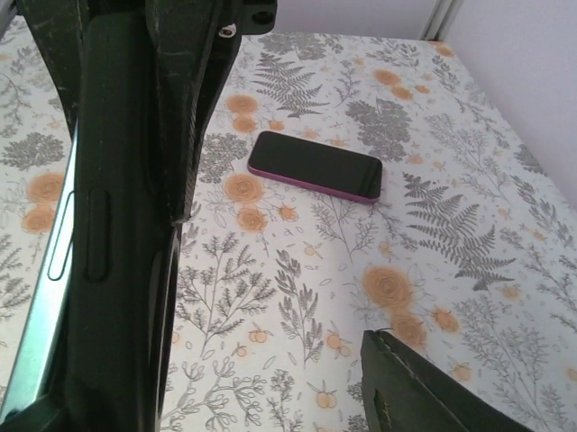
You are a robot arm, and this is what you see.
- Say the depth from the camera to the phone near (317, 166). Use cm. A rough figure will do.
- 43 centimetres or so.
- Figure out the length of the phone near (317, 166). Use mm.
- close to 145 millimetres
